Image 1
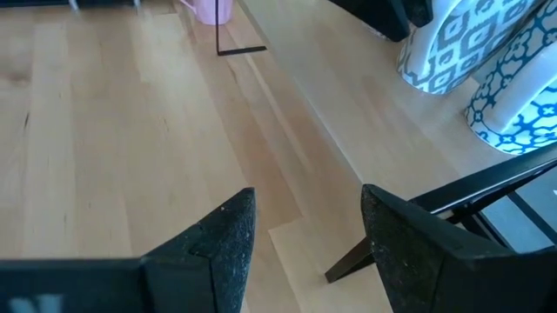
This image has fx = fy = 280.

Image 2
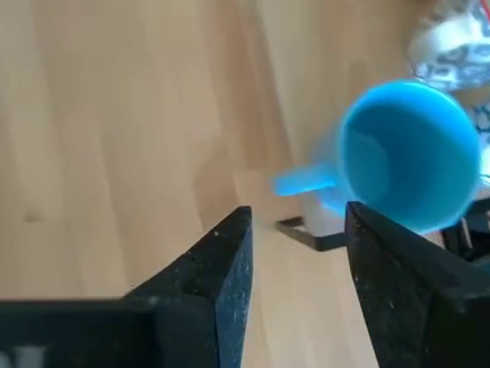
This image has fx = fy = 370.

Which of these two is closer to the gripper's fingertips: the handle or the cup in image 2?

the handle

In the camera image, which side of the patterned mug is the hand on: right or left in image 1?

left

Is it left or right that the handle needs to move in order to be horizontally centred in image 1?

left

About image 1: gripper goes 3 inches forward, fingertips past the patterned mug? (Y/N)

N

